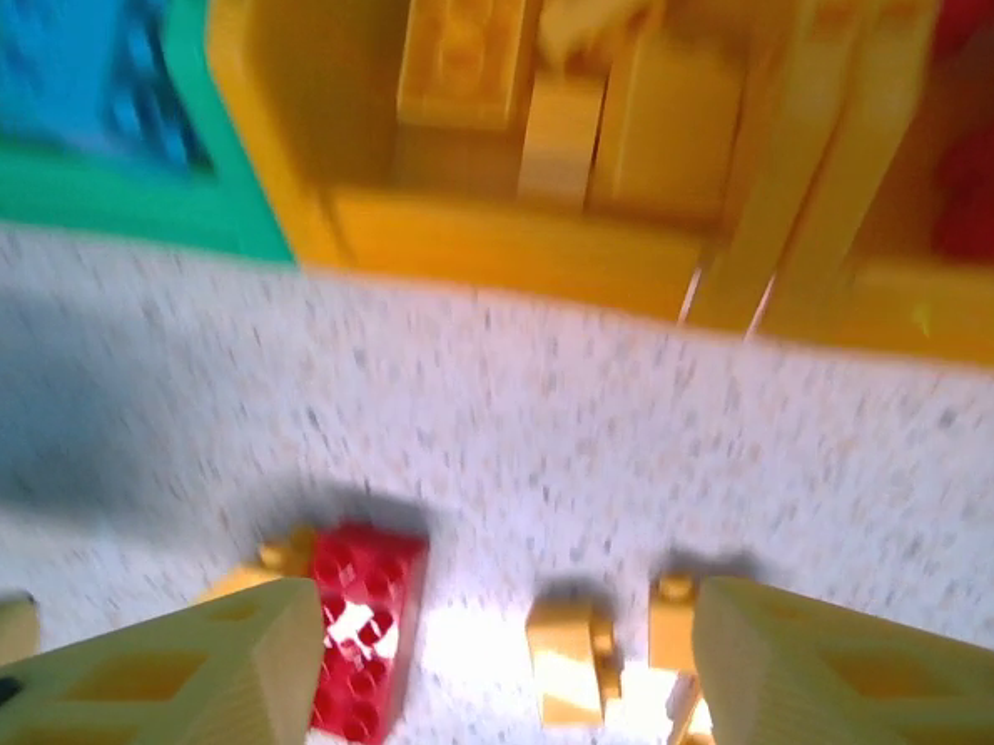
The distance separating the red brick at (363, 637) from the fingertips is 5 in.
